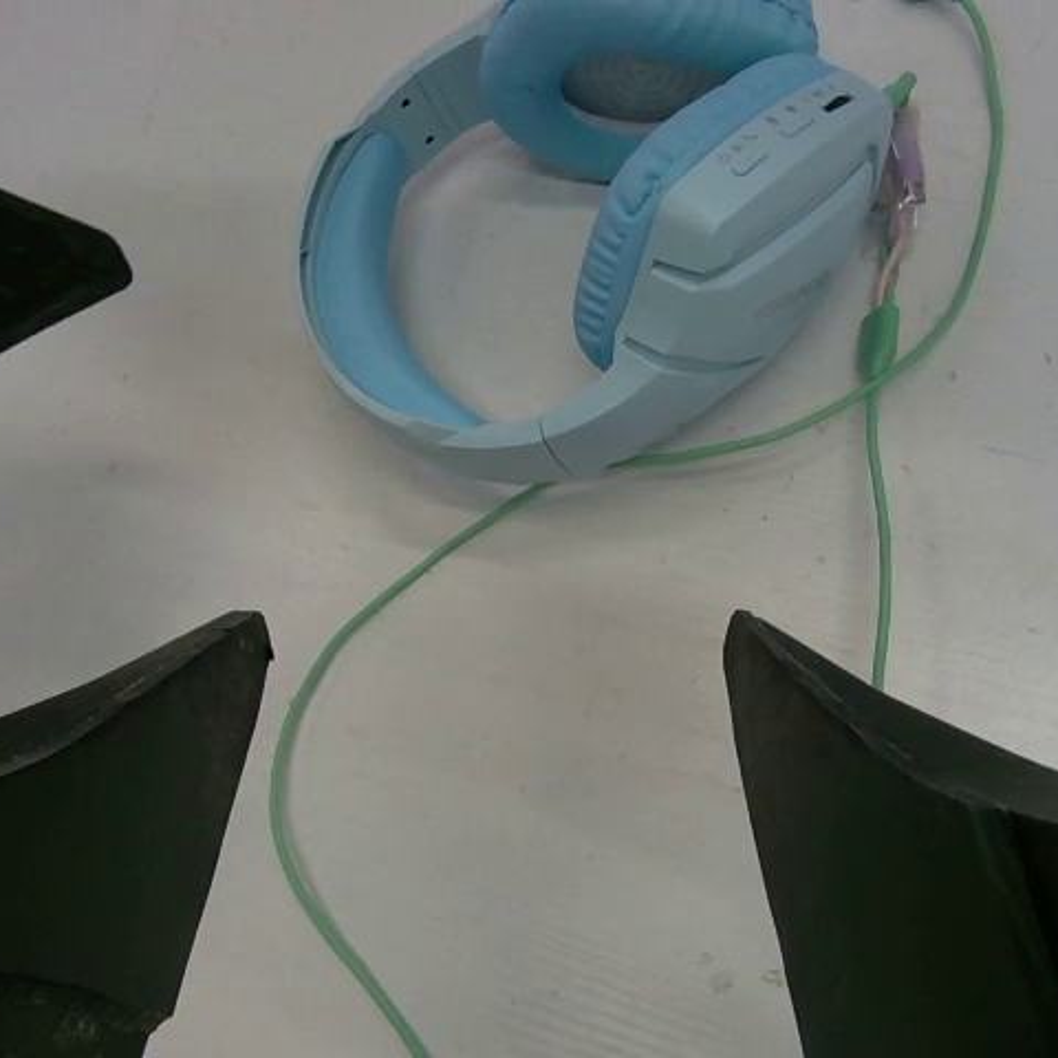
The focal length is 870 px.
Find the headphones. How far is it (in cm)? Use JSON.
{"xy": [737, 208], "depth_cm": 23.5}
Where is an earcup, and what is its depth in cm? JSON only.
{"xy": [541, 38], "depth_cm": 29.0}
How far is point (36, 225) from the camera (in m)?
0.207
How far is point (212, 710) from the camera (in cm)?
12.7
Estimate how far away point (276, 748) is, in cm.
32.0
